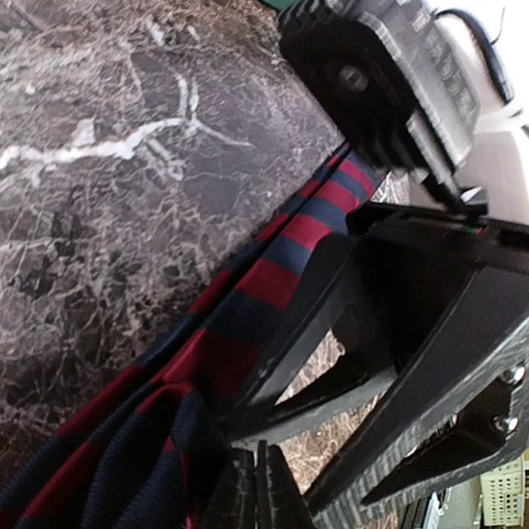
(1) The navy-and-red striped fabric necktie at (137, 458) closer than 2 in to the fingertips?
Solution: yes
